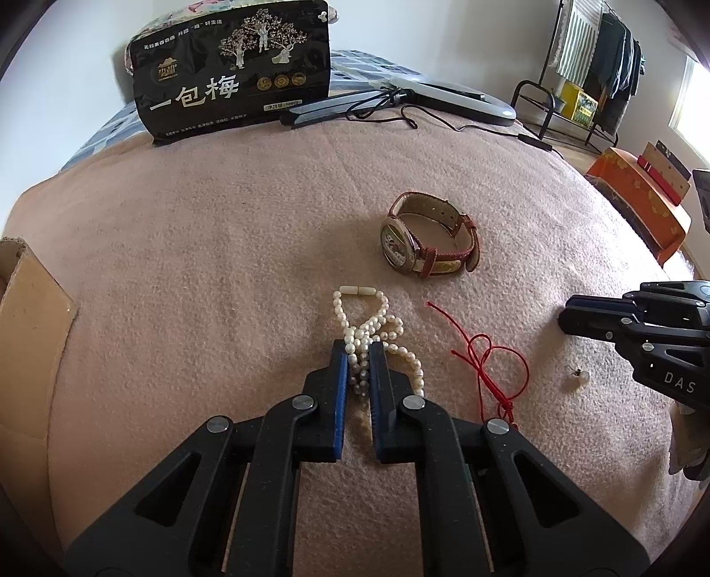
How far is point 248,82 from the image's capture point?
0.231 m

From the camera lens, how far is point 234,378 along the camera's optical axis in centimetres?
10.7

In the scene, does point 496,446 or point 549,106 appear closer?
point 496,446

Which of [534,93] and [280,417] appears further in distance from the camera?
[534,93]

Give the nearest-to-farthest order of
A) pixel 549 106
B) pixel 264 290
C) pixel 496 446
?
pixel 496 446 < pixel 264 290 < pixel 549 106

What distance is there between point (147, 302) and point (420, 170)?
0.761 feet

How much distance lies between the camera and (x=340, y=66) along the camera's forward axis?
2.062 ft

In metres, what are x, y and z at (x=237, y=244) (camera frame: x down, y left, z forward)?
(-0.021, 0.072, 0.154)

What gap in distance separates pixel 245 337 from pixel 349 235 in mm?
86

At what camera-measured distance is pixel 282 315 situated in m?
0.129

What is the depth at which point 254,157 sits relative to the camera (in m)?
0.220

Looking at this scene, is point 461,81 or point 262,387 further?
point 461,81

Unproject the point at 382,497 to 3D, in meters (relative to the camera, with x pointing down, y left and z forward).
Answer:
(0.086, -0.011, 0.082)

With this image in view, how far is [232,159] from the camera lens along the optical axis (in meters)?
0.219

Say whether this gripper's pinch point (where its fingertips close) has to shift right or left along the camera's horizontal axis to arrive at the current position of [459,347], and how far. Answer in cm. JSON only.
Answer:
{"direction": "right", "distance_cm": 5.2}

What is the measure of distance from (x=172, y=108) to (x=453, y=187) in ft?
1.041

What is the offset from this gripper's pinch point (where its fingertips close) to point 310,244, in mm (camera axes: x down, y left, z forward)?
(-55, 26, 28)

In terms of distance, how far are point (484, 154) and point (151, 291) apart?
0.343 meters

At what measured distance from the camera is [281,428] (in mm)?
66

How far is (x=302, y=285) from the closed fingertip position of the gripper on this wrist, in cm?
4.3

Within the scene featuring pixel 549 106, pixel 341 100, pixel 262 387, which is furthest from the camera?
pixel 549 106

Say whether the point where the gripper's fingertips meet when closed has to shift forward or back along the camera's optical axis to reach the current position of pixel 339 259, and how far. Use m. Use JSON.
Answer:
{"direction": "forward", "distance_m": 0.023}

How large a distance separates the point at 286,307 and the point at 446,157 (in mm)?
221

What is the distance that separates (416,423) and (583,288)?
0.183m

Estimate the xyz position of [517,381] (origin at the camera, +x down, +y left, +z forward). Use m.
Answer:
(0.052, -0.082, 0.114)

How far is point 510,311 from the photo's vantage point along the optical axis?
0.458 ft

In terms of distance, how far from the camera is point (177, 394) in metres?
0.098
